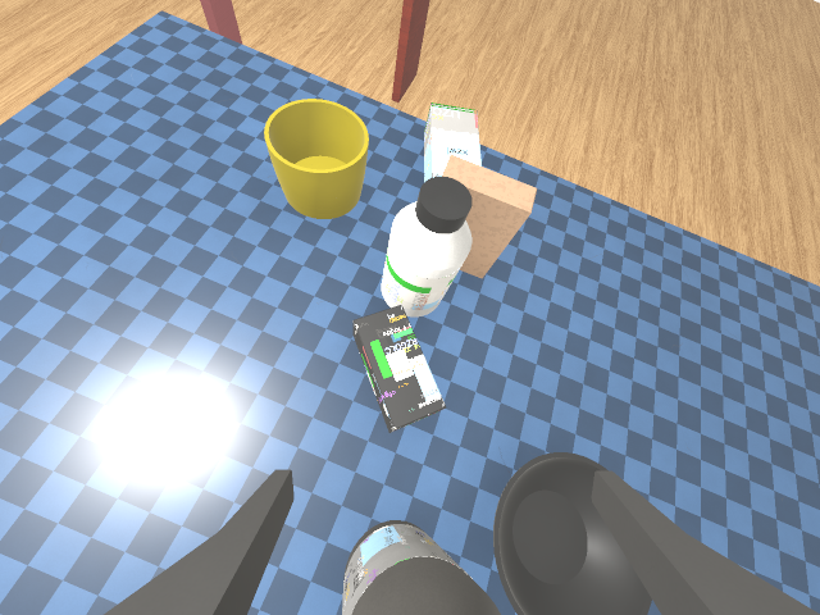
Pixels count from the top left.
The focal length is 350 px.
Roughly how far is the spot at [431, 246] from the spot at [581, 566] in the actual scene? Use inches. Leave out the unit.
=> 9.1
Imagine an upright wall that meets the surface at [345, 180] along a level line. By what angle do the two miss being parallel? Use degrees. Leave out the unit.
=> 2
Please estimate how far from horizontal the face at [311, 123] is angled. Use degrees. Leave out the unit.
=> 87
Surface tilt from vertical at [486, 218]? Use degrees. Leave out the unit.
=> 0
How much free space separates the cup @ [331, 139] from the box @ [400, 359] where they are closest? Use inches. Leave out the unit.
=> 4.1
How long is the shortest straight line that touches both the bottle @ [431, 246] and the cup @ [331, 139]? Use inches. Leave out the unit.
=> 2.4
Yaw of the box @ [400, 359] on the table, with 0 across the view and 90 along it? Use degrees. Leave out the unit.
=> 67
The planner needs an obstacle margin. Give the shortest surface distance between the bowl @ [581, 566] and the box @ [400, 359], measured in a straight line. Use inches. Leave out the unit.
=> 2.3
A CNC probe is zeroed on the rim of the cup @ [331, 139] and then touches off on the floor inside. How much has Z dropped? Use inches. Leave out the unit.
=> 2.0
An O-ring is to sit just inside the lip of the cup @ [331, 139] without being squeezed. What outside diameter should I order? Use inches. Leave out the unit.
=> 2.8
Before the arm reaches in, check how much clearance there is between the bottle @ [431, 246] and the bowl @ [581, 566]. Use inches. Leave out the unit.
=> 4.9
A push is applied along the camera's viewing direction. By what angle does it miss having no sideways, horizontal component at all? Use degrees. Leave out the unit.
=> 25
